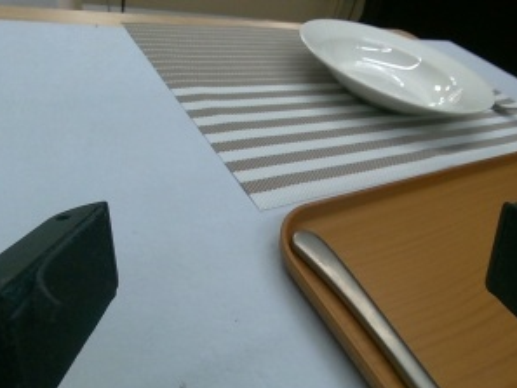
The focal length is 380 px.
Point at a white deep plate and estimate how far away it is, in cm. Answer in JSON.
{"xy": [390, 70], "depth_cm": 45.6}
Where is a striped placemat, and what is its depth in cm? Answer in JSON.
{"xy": [308, 145], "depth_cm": 30.0}
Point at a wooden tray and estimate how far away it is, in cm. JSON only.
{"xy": [408, 230], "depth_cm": 24.3}
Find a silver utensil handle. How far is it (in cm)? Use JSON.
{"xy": [310, 247], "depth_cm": 20.1}
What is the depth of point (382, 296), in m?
0.198
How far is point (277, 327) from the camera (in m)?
0.173
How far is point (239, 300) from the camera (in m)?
0.180
